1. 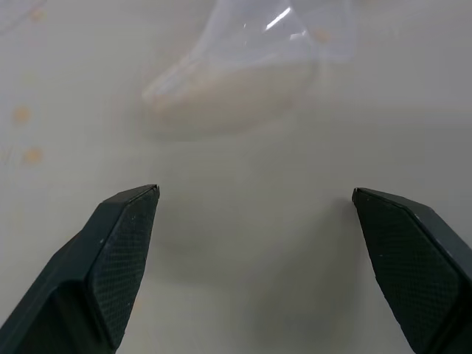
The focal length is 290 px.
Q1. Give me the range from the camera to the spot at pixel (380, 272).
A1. About 8.3cm.

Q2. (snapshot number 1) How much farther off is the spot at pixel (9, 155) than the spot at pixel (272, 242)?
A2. 3.7cm farther.

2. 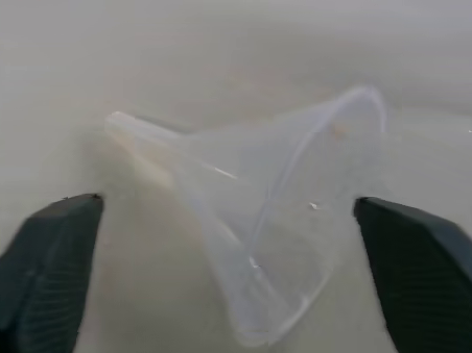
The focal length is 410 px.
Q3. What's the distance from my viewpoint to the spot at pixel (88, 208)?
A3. Maybe 8.9cm.

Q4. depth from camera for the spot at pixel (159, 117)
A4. 16.4cm.

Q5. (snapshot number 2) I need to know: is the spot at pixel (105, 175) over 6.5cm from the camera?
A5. Yes

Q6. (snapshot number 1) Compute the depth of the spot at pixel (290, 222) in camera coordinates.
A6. 10.2cm, roughly.

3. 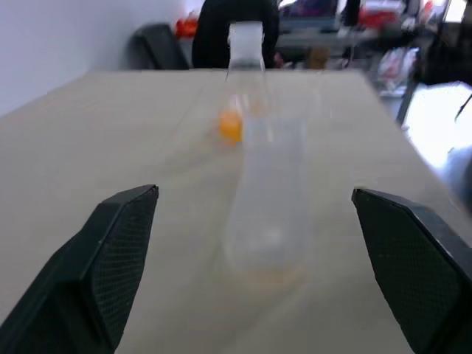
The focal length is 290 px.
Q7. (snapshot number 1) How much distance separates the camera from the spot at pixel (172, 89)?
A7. The camera is 12.2cm from the spot at pixel (172, 89).

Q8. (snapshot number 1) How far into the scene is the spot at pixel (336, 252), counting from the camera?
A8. The camera is 9.7cm from the spot at pixel (336, 252).

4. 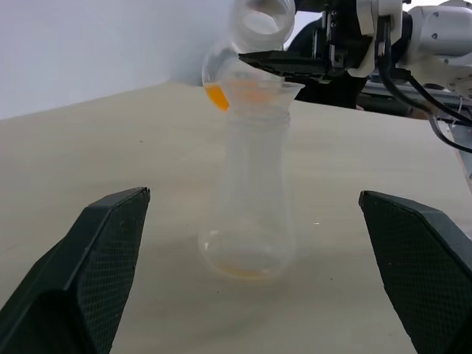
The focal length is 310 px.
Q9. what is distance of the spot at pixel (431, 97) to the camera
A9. 29.2cm from the camera.

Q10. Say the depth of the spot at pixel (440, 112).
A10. Estimated at 30.7cm.

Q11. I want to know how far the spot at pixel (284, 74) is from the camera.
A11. Roughly 27.0cm.

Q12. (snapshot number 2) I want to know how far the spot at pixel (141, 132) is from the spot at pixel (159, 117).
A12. About 1.9cm apart.

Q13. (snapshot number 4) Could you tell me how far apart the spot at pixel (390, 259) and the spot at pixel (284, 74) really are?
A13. roughly 21.6cm

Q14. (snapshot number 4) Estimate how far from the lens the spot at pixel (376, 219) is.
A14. Close to 9.4cm.

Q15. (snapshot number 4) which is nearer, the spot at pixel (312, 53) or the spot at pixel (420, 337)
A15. The spot at pixel (420, 337) is nearer.

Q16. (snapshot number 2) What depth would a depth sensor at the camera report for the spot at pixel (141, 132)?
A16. Around 14.6cm.

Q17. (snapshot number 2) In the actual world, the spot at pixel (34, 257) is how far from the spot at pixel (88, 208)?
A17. About 2.6cm, straight-line.

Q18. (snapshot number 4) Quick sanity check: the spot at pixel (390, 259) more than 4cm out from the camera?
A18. Yes

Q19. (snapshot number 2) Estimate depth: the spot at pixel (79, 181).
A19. Its depth is about 13.9cm.

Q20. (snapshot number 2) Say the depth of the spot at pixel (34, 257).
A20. Estimated at 6.4cm.

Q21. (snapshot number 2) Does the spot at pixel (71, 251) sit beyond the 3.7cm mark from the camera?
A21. Yes

